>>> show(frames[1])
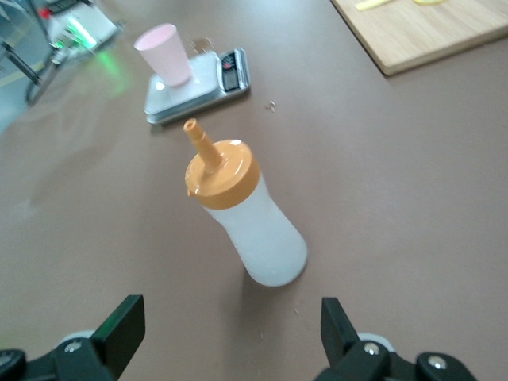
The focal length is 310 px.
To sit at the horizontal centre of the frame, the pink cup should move right.
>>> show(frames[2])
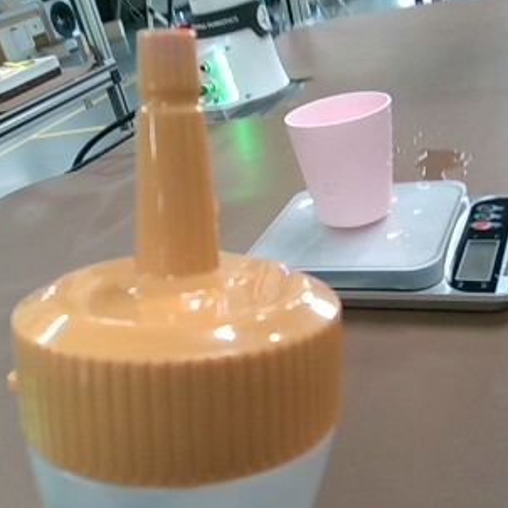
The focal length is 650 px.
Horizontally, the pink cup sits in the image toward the right.
